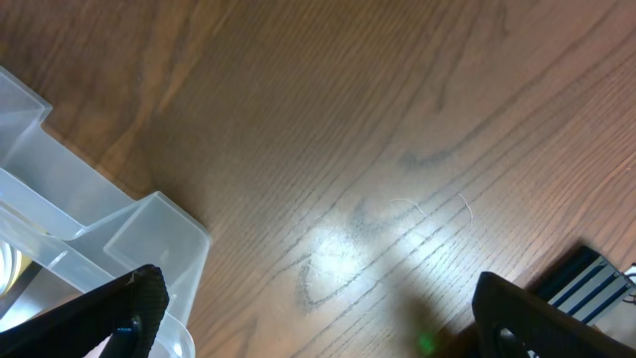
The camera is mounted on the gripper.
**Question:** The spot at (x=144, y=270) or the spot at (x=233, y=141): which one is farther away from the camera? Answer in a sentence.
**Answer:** The farther one is the spot at (x=233, y=141).

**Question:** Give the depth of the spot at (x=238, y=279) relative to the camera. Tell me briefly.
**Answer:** Approximately 30.5 centimeters.

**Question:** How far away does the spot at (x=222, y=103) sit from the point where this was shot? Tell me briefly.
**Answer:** Close to 26.0 centimeters.

